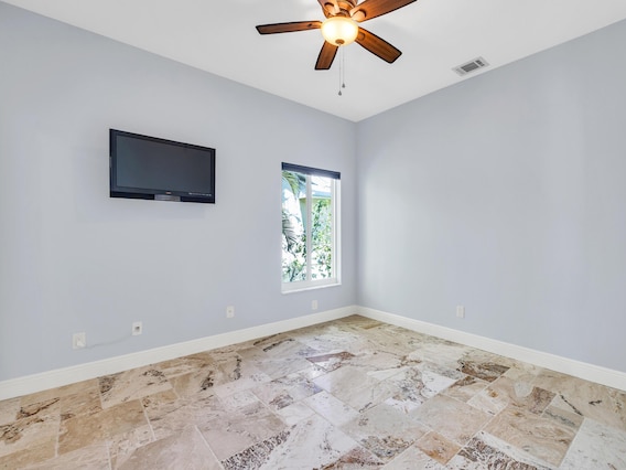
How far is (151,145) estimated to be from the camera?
113 inches

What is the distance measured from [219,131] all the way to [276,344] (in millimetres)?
2358

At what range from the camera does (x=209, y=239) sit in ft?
10.8

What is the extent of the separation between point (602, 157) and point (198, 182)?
3.55 meters

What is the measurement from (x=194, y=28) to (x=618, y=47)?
3.39 metres

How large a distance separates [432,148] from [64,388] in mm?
4175

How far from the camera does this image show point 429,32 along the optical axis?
2555 mm

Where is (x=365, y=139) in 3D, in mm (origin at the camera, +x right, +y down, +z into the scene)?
(762, -1376, 4511)

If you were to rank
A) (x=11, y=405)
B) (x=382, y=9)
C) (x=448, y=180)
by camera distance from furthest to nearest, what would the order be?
(x=448, y=180), (x=11, y=405), (x=382, y=9)

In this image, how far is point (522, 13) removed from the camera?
2317mm

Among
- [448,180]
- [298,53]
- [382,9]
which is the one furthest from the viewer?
[448,180]

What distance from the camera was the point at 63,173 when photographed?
259cm

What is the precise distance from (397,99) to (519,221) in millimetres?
2025

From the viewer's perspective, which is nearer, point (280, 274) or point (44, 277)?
point (44, 277)

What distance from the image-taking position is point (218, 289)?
11.0 feet

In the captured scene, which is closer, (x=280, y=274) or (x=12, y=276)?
(x=12, y=276)

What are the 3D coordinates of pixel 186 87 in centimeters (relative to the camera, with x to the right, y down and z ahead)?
(-125, -146, 317)

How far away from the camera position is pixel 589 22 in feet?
7.87

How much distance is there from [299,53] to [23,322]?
10.3 feet

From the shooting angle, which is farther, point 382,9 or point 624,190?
point 624,190

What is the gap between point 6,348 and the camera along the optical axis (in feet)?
7.83

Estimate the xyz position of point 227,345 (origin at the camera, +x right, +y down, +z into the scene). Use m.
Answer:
(-0.91, 1.18, 3.38)

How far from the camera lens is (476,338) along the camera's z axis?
3.25 meters
